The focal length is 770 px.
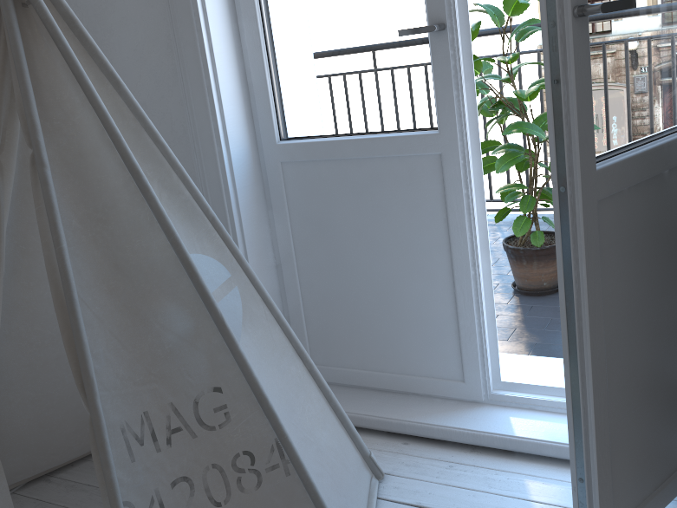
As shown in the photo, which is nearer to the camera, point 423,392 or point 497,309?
point 423,392

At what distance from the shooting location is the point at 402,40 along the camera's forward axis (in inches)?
77.8

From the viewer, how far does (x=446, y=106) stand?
1.96 metres

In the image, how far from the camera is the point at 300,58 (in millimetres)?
2128

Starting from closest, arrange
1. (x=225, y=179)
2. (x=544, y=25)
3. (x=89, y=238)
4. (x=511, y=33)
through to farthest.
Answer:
(x=544, y=25), (x=89, y=238), (x=225, y=179), (x=511, y=33)

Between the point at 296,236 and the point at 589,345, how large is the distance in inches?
43.8

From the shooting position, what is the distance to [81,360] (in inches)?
52.2

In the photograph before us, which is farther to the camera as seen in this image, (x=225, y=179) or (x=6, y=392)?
(x=225, y=179)

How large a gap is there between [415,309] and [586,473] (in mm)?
801

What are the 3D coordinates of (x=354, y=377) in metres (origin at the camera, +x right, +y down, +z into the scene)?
(0.05, 0.38, 2.36)

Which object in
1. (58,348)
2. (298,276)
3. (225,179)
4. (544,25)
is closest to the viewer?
(544,25)

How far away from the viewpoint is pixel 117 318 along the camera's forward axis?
1.43m

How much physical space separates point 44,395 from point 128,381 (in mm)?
735

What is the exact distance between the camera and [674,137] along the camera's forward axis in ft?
4.91

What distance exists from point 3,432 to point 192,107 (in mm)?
1018

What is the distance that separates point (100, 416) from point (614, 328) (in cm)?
93

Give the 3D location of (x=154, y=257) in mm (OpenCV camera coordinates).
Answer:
(-359, 6, 1485)

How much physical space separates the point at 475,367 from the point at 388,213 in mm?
488

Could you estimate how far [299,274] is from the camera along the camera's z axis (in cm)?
235

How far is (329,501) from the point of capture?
1.71 m

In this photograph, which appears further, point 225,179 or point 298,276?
point 298,276

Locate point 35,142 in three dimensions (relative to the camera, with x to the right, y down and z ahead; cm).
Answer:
(-55, -20, 137)

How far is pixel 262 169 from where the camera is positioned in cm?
229
